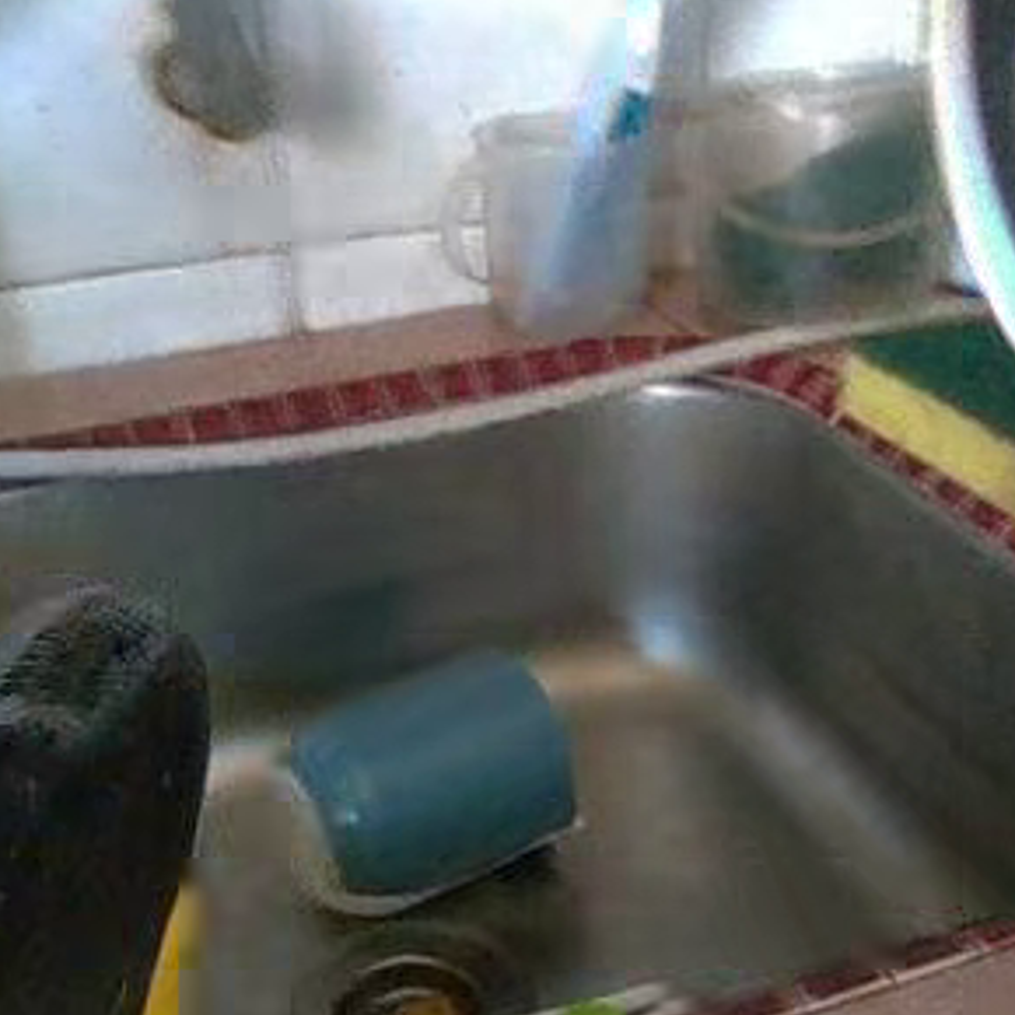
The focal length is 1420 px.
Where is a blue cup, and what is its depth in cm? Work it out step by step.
Location: (428, 771)
Opposite edges: (319, 828), (565, 726)
Apparent span = √((565 − 319)² + (828 − 726)²) = 266 px
Real span ≈ 9.2 cm
Depth = focal length × real span / apparent span = 1420 × 9.2 / 266 = 49.1 cm
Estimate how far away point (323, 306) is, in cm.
59.5
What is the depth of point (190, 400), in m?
0.547
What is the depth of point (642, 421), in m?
0.558
